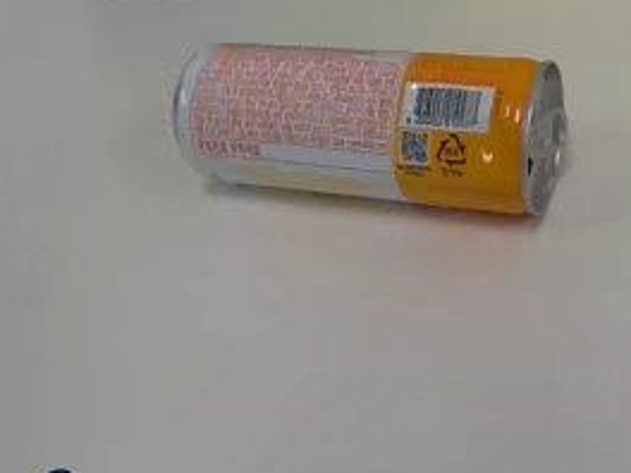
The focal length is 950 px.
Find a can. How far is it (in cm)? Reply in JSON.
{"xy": [450, 132], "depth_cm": 30.3}
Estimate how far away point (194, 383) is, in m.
0.29
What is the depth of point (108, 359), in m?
0.30
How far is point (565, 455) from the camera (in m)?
0.25
